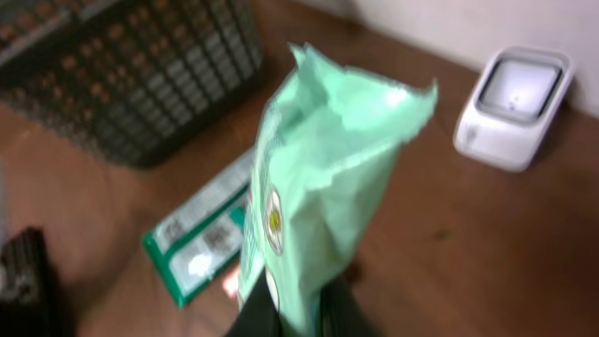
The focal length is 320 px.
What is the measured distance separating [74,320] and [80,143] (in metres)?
0.264

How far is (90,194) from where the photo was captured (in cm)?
60.5

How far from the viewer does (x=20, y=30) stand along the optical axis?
53.7cm

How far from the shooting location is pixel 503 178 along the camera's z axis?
1.356 feet

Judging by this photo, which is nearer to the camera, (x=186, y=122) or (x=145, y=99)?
(x=145, y=99)

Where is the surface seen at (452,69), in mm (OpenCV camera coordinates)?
(254, -164, 535)

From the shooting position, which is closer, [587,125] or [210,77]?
[587,125]

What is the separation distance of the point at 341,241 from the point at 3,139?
102.6 cm

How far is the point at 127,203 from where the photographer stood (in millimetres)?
565

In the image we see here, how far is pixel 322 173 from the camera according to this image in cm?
6.8

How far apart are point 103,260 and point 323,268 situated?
55.8 cm

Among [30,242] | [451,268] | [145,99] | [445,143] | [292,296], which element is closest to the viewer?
[292,296]

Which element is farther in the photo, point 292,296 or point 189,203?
point 189,203

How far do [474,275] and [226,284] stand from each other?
299mm

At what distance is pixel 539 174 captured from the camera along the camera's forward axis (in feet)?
1.324

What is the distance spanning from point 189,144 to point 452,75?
0.475 m

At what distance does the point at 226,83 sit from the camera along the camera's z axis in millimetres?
578

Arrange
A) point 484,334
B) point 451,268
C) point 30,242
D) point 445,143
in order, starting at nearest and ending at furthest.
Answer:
point 484,334
point 451,268
point 445,143
point 30,242

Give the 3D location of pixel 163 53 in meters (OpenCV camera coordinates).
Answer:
(-0.200, -0.170, 0.472)

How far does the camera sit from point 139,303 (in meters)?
0.453

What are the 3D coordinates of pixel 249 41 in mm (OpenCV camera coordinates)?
(-86, -220, 558)

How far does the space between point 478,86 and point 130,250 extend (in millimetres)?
559

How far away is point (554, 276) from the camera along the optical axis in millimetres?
341
